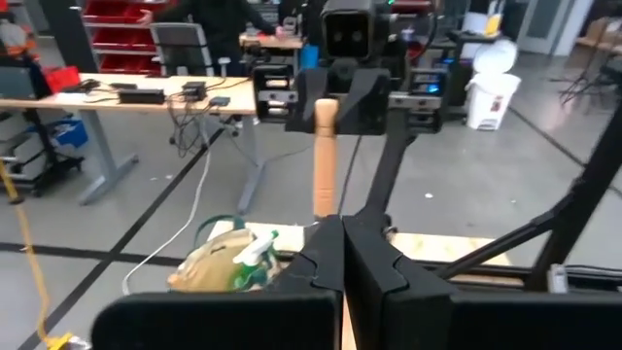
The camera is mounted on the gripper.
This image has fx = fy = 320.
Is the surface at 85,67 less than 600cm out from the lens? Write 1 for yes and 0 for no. 1
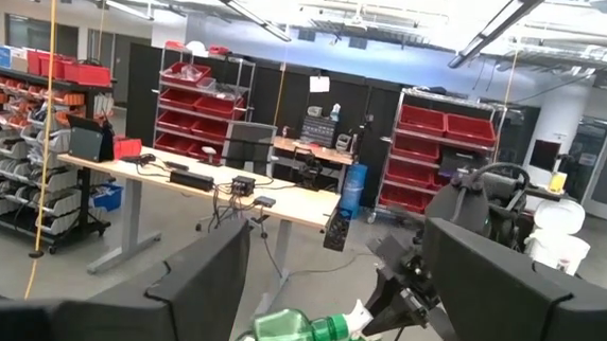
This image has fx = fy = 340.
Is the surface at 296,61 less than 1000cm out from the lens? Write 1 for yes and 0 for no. 1
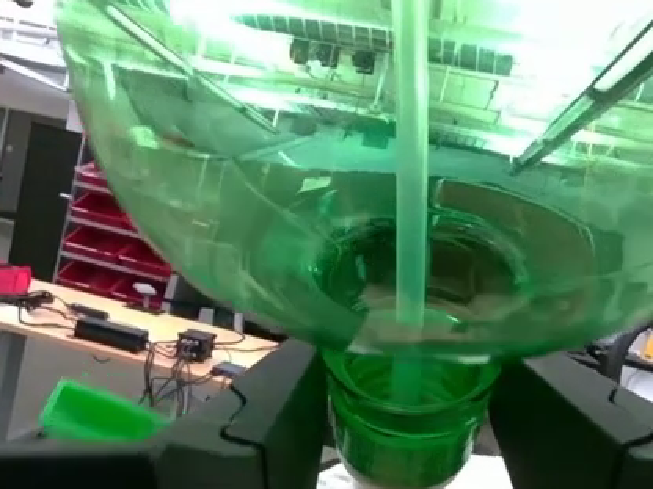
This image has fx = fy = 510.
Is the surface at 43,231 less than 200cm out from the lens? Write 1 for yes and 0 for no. 0
